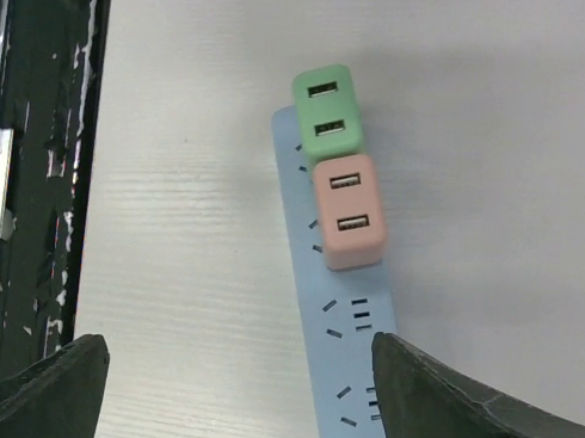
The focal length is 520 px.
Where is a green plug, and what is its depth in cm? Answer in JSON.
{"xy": [327, 109], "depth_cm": 21.6}
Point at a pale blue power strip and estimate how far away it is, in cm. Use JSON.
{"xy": [344, 297], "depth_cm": 24.9}
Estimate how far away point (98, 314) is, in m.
0.305
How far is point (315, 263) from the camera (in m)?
0.254
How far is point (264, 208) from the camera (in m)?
0.293
